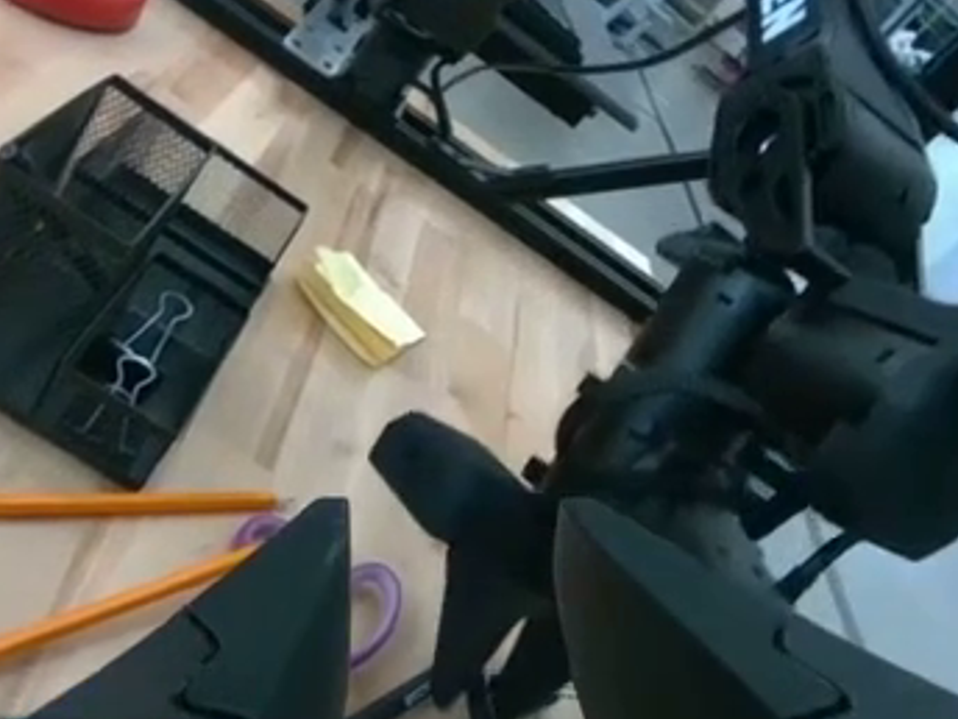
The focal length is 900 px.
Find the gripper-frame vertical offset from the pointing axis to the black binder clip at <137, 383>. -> 6.8 cm down
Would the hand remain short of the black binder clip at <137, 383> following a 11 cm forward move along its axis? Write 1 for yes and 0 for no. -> 1
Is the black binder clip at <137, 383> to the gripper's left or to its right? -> left
